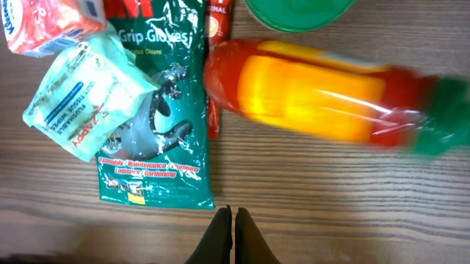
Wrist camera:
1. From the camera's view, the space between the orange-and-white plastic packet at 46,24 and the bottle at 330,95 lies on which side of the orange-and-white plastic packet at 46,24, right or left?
Right.
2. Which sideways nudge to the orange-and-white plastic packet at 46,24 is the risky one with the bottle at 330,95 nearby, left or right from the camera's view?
Right.
